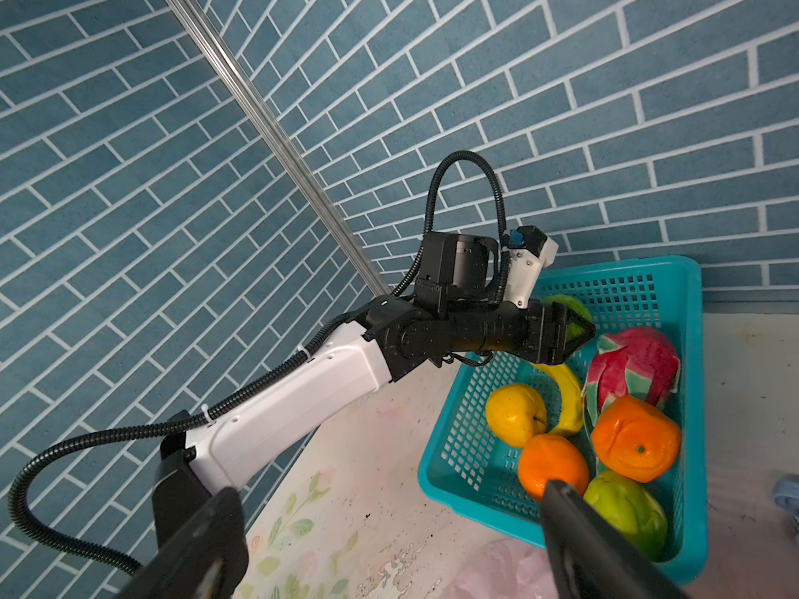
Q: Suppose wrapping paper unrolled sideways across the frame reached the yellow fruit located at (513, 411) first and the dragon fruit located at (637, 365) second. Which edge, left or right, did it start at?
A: left
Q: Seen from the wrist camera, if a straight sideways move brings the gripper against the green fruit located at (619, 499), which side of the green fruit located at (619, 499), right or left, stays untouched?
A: right
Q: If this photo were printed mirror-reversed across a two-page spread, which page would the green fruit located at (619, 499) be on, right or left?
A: left
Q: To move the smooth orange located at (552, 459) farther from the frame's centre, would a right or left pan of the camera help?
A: left
